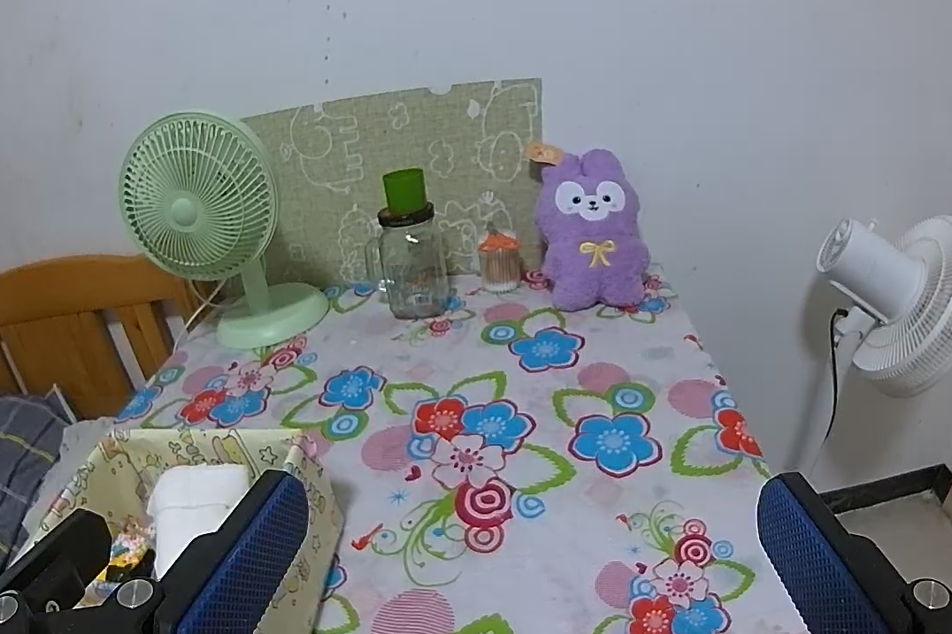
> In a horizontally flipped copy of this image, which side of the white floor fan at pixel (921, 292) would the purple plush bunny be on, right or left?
right
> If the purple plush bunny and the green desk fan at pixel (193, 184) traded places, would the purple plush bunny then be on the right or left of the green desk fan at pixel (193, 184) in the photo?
left
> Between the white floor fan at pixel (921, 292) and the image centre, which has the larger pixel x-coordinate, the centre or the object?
the object
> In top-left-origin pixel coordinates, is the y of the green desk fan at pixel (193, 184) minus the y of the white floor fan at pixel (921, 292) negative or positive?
negative
